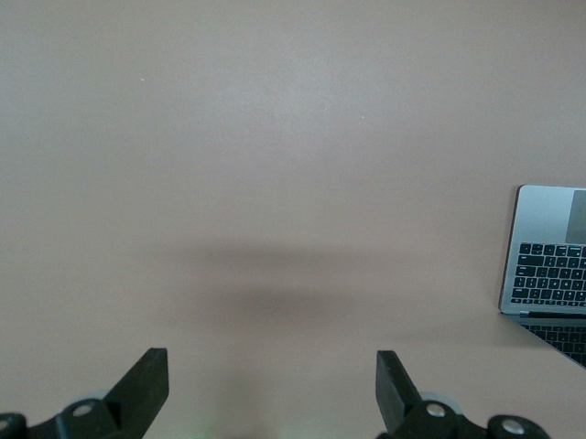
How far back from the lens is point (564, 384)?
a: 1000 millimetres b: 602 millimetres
b: 602 millimetres

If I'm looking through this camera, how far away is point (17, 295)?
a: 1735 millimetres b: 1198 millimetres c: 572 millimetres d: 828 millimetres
c: 572 millimetres

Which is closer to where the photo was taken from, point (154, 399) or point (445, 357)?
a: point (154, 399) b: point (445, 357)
a: point (154, 399)

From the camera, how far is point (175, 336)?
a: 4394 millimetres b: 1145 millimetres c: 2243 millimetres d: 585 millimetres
d: 585 millimetres

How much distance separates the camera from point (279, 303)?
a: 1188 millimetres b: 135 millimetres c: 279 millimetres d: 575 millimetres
d: 575 millimetres

